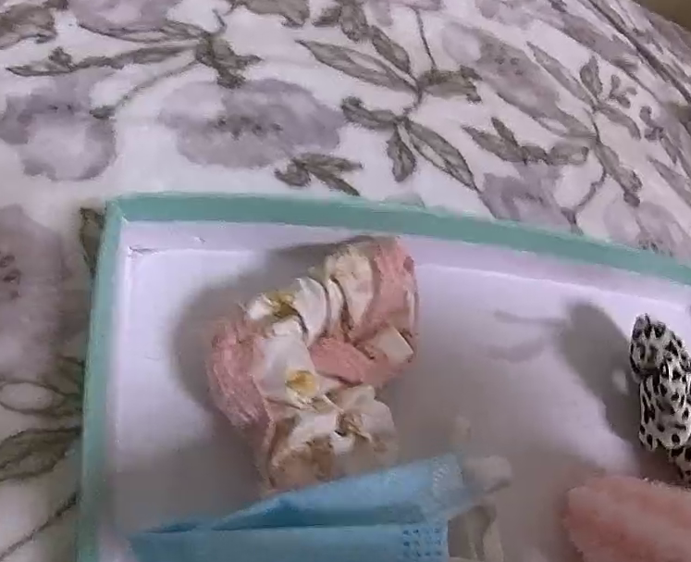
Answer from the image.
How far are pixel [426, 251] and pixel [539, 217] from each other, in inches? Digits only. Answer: 3.2
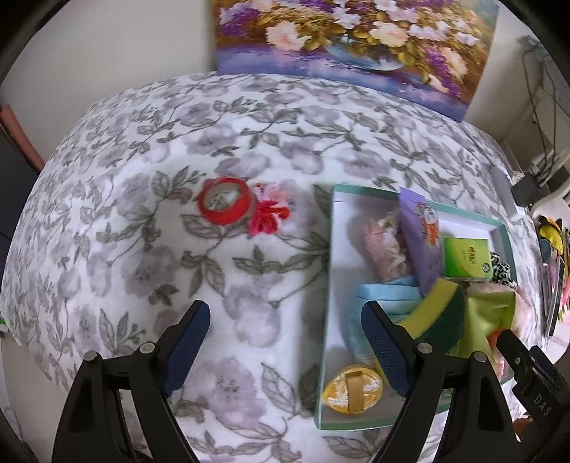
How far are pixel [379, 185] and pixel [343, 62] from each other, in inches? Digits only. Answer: 12.0
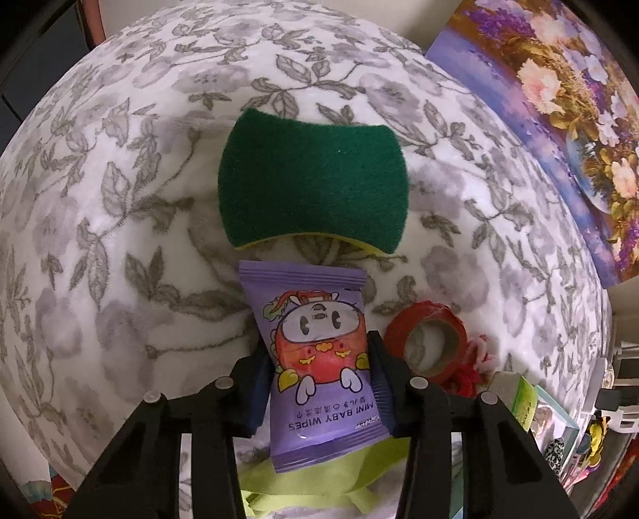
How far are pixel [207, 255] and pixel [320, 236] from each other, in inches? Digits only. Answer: 2.7
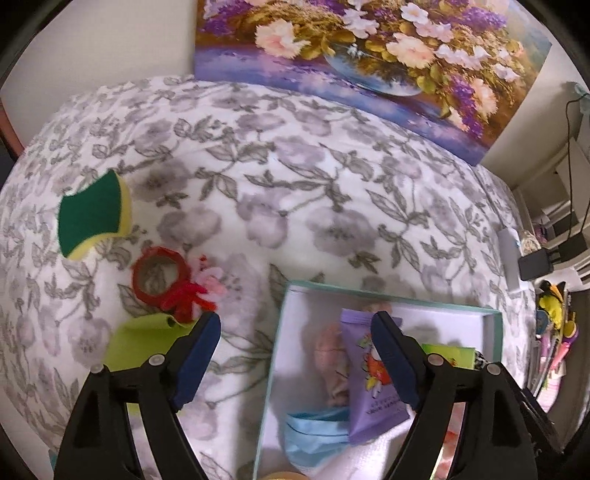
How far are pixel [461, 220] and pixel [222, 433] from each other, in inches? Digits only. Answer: 16.0
